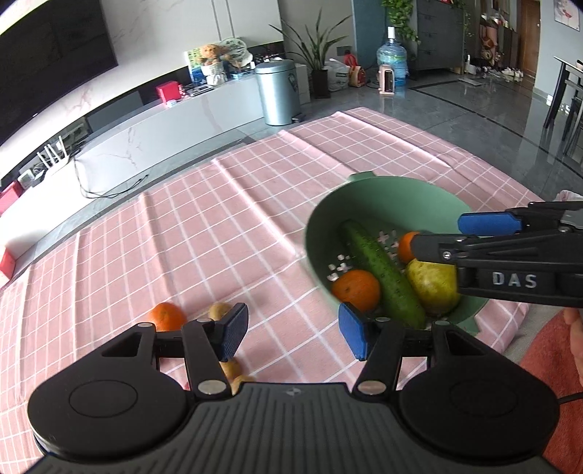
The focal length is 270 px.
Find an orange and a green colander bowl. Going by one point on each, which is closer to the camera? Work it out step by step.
Orange: pixel (357, 287), depth ≈ 23.6 cm
Green colander bowl: pixel (393, 206), depth ≈ 32.3 cm
Compare the depths: 23.6 < 32.3
Closer to the camera: orange
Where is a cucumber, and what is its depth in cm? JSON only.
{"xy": [399, 302], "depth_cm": 23.6}
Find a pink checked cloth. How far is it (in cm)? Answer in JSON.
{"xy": [219, 232], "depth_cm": 39.4}
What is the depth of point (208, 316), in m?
0.299
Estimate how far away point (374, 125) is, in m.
0.582
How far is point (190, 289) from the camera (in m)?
0.328
